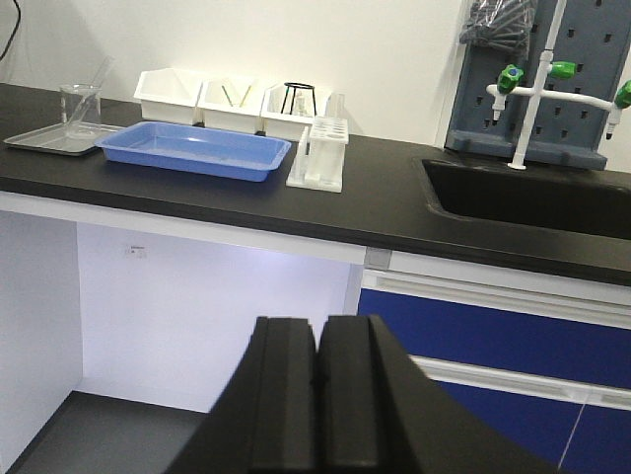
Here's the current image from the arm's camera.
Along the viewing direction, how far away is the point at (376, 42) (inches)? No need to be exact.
52 in
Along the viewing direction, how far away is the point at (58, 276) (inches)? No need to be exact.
44 in
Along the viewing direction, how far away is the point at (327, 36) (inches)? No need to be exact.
52 in
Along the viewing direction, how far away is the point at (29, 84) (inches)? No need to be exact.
57 in
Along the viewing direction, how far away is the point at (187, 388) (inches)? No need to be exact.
51 in
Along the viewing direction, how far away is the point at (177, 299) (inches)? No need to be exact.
47 in
